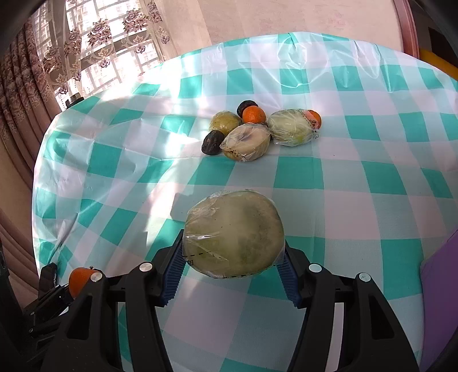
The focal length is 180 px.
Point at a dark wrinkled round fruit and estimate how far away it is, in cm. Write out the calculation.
Pixel: (210, 145)
Opposite edges: (208, 155), (216, 129)
Apparent span = √((216 − 208)² + (155 − 129)²) = 27 px
Actual span ≈ 4.2 cm
Depth = focal length × actual span / apparent span = 180 × 4.2 / 27 = 28.0 cm
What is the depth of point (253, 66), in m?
0.27
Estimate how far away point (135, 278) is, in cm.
6.4
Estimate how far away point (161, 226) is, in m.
0.18
